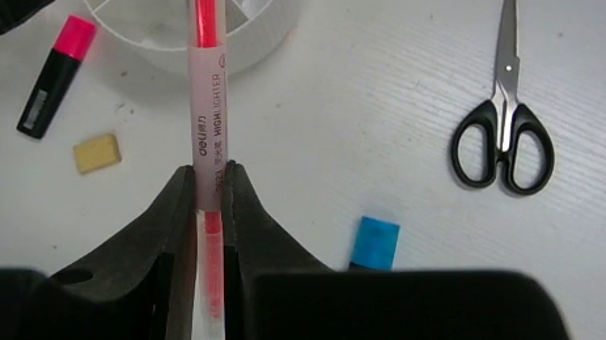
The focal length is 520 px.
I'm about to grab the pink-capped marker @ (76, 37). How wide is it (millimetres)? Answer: 26
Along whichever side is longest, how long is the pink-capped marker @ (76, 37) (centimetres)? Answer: 10.3
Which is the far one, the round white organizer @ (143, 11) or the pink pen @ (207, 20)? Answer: round white organizer
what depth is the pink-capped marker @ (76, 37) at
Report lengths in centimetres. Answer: 42.0
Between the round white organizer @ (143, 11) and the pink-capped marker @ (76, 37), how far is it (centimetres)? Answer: 9.0
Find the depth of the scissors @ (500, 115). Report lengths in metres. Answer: 0.351
